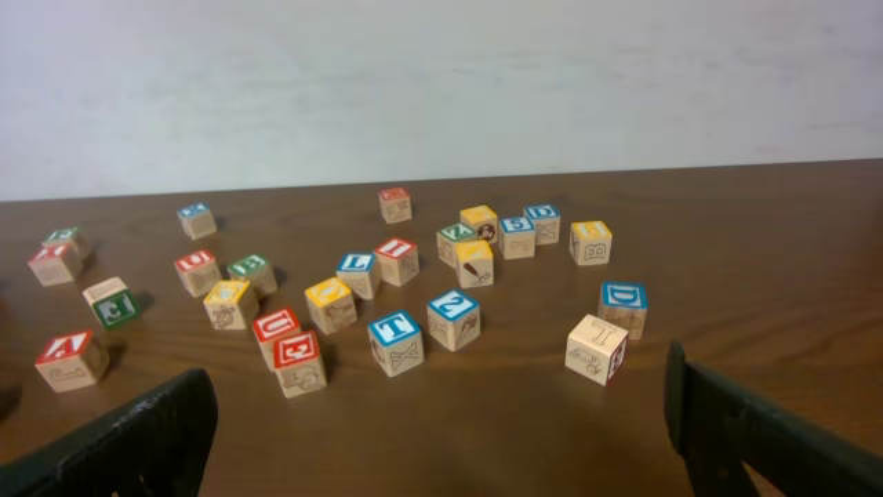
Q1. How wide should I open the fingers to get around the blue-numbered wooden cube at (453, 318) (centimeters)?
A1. Side to side, the width of the blue-numbered wooden cube at (453, 318) is about 4.0 centimeters.

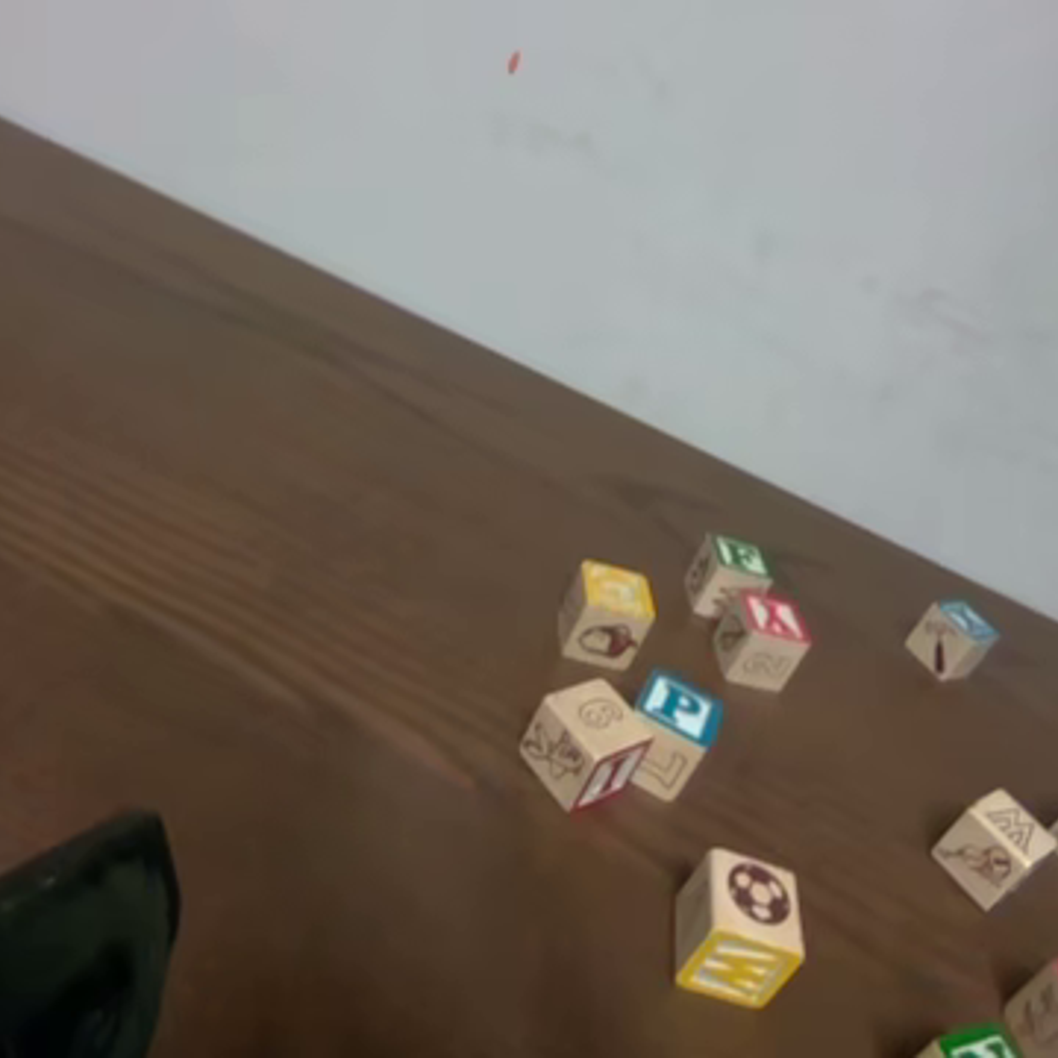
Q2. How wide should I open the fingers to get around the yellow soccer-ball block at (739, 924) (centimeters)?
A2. Side to side, the width of the yellow soccer-ball block at (739, 924) is about 3.8 centimeters.

